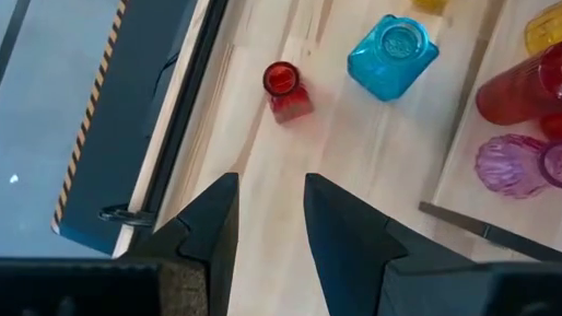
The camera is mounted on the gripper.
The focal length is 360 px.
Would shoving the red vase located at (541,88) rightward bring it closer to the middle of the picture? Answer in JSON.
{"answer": "no"}
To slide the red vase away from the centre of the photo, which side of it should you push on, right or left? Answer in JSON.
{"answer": "left"}
